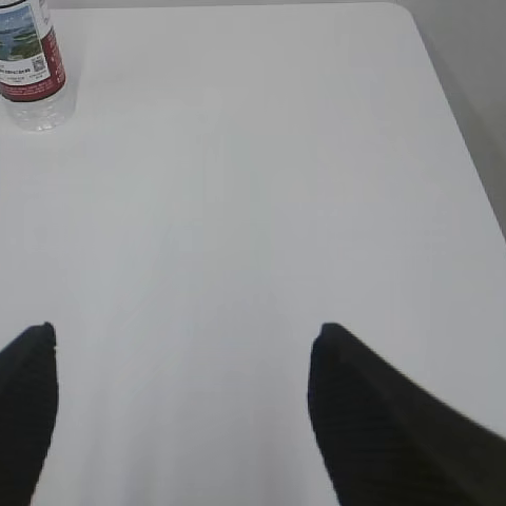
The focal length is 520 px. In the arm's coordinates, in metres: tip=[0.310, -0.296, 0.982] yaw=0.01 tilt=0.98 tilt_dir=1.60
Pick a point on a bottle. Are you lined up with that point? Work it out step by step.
Bottle: pixel (15, 28)
Spot straight below the gripper: (187, 469)
Error right in the picture ≈ -0.125 m
Error up in the picture ≈ 0.310 m
Picture right, in the arm's axes = (cos(yaw), sin(yaw)) = (cos(0.01), sin(0.01)) = (1.000, 0.010)
Picture up, in the arm's axes = (-sin(yaw), cos(yaw)) = (-0.010, 1.000)
Move = error right * picture right + error up * picture up = -0.125 * (1.000, 0.010) + 0.310 * (-0.010, 1.000) = (-0.128, 0.309) m
New position = tip + move = (0.310, -0.296) + (-0.128, 0.309) = (0.182, 0.013) m
Length of the move = sqrt((-0.128)^2 + 0.309^2) = 0.334 m
Lined up (within 0.02 m)? 0.334 >= 0.02, so no
